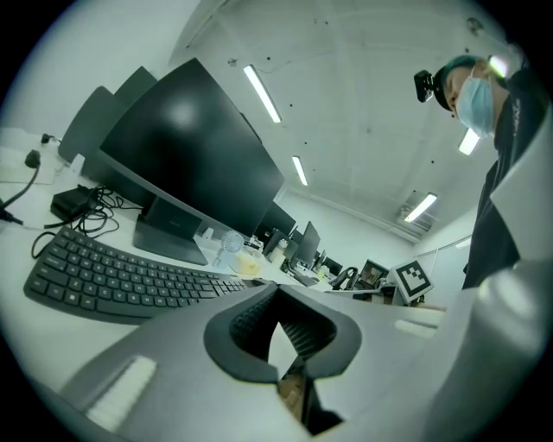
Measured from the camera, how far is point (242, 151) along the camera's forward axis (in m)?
0.365

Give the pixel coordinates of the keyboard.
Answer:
(113, 277)

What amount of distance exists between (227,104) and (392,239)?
4.991m

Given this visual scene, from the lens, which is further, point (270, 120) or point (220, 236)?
point (270, 120)

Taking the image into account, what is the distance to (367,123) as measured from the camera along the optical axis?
1.777m

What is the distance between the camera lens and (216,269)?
0.366 m

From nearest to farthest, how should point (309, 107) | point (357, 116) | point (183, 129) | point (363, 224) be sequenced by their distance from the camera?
point (183, 129), point (357, 116), point (309, 107), point (363, 224)

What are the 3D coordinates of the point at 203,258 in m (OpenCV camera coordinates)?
(-0.219, 0.117, 0.356)

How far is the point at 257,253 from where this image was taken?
74.2 centimetres

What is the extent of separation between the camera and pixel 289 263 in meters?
1.076

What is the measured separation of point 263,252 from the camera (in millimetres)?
1001

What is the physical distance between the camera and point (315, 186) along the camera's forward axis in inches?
181.77

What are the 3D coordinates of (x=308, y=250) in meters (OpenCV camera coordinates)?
(0.293, 0.278, 1.132)

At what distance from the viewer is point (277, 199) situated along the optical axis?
15.804 ft

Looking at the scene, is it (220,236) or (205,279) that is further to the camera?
(220,236)

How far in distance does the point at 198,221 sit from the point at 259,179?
0.260 m

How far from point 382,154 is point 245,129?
3.145 m

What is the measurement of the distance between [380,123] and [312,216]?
3236 millimetres
